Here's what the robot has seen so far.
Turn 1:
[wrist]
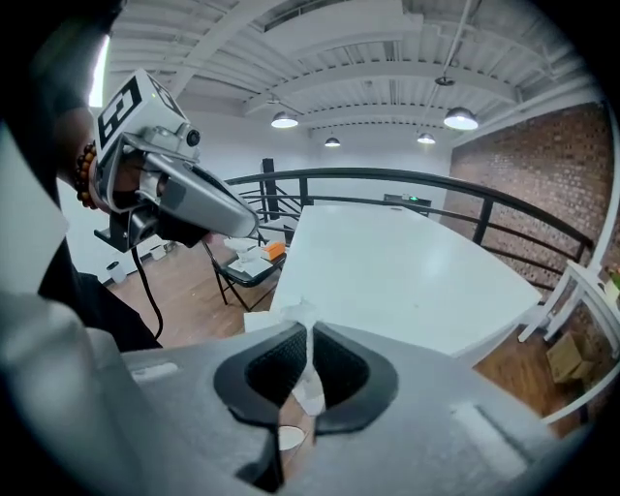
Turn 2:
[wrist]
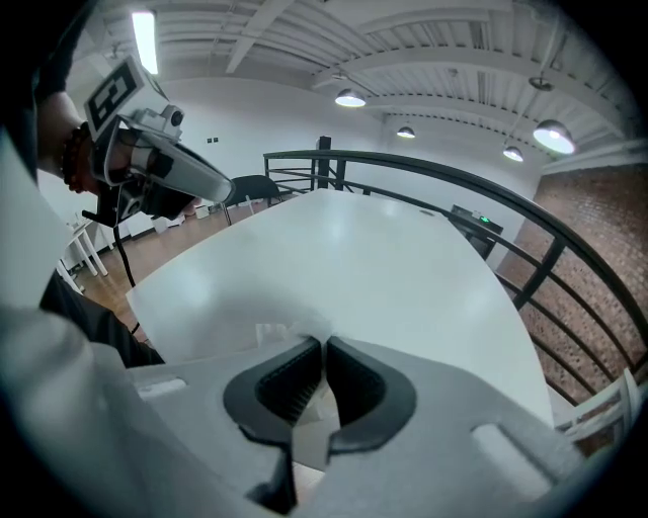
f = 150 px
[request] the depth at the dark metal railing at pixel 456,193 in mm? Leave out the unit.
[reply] 3622
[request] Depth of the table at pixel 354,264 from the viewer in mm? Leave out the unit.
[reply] 234
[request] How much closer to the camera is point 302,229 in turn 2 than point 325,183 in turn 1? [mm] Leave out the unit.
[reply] 5228
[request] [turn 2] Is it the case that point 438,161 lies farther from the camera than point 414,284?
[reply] Yep.
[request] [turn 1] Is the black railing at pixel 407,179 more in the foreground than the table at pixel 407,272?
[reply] Nope.
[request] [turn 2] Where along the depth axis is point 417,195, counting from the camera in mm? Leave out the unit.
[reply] 4461
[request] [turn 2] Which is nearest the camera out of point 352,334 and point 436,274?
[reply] point 352,334
